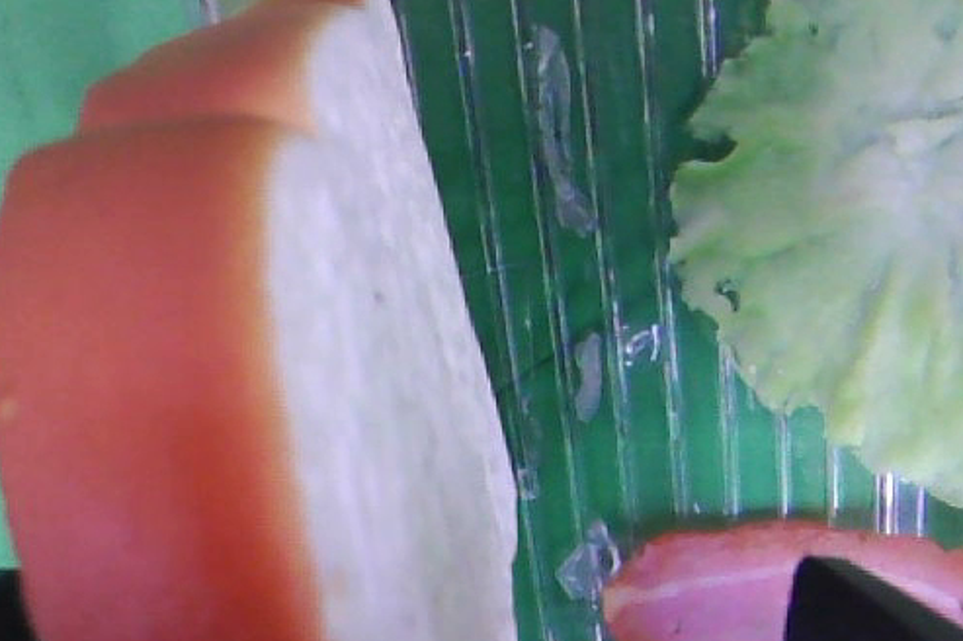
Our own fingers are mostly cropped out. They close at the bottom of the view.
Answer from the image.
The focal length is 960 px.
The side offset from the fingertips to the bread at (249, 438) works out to one centimetre left.
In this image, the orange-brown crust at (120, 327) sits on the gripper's left.
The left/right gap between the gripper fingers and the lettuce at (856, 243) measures nine centimetres right.
